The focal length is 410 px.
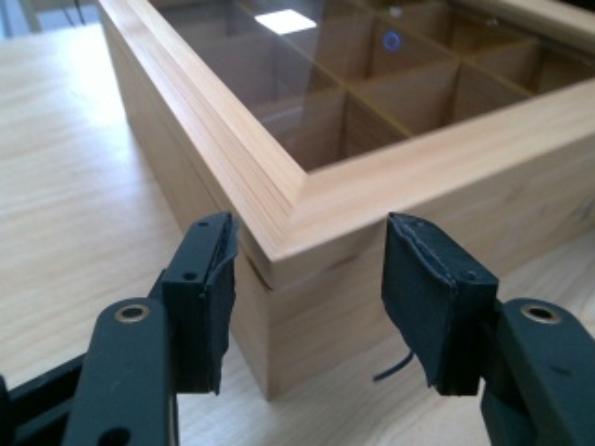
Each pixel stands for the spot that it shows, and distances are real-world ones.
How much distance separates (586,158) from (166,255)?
0.609 feet

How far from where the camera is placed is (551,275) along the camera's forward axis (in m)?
0.207

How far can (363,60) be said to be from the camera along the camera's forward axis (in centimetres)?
24.8

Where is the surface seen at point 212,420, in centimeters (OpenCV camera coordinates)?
(-3.2, 7.5, 15.0)

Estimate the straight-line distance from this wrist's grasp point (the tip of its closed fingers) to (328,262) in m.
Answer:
0.009

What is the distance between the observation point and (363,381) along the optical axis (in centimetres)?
16.5

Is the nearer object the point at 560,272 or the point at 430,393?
the point at 430,393

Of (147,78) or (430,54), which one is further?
(430,54)

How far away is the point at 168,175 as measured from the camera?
7.74 inches

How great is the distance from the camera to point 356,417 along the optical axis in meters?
0.155

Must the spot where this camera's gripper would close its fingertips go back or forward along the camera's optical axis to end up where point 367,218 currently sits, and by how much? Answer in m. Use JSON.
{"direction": "back", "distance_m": 0.020}

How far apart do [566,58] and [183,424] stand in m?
0.264

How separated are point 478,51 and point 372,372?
22.0 centimetres

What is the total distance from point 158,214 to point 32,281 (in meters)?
0.070

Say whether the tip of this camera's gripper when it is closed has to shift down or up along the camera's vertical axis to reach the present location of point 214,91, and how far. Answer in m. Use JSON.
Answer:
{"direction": "up", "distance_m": 0.056}

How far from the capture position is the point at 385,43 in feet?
0.793

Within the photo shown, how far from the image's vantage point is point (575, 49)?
223 mm

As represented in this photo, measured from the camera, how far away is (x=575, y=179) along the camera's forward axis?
166 mm

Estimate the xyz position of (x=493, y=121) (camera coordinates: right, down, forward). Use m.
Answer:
(0.064, -0.033, 0.135)

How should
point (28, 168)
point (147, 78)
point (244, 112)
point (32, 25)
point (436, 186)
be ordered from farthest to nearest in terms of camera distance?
point (32, 25) > point (28, 168) > point (147, 78) > point (244, 112) > point (436, 186)

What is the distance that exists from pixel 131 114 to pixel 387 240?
0.219 meters

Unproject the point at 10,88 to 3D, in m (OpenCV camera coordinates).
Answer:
(-0.231, -0.108, 0.309)

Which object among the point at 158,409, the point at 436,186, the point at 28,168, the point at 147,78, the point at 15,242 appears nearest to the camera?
the point at 158,409

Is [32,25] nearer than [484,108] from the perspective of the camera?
No

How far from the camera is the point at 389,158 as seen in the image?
4.44 inches

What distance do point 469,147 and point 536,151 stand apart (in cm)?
2.0

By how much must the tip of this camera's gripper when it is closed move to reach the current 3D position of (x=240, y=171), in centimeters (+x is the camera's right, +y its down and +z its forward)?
(-1.8, -2.1, -1.0)
